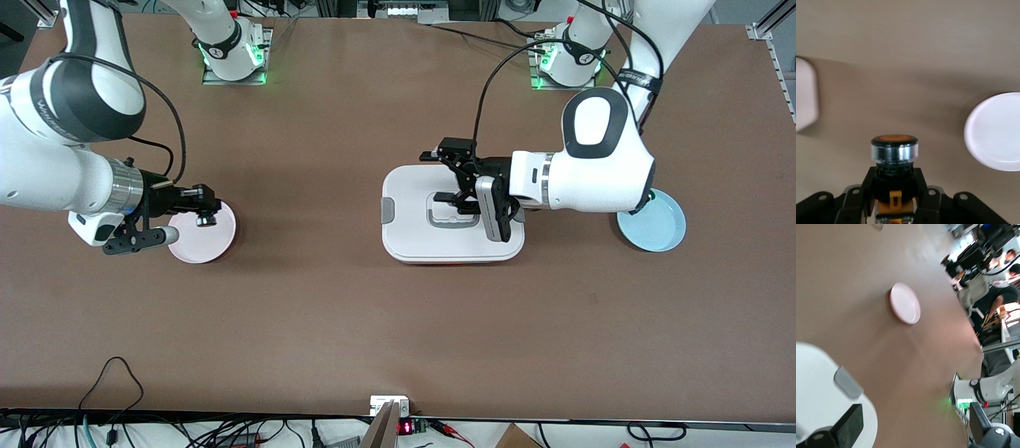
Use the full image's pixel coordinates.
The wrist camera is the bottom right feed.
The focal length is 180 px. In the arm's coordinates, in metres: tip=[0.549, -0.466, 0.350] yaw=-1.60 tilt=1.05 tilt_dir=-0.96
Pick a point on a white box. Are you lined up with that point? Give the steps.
White box: at (811, 378)
Going straight down, the gripper lands at: (815, 414)
Gap right in the image ~ -0.019 m
Gap up in the image ~ 0.052 m
Image right, in the arm's axes = (cos(yaw), sin(yaw)) = (cos(-1.60), sin(-1.60)) = (-0.029, -1.000)
Image up, in the arm's axes = (-sin(yaw), cos(yaw)) = (1.000, -0.029)
Move = gap right * image right + gap up * image up = -0.019 * (-0.029, -1.000) + 0.052 * (1.000, -0.029) = (0.053, 0.017) m
Target = tip + move = (0.549, -0.466) + (0.053, 0.017) = (0.602, -0.449) m
Distance to move = sqrt(0.053**2 + 0.017**2) = 0.056 m
Lined up (within 0.02 m)? 0.056 >= 0.02, so no
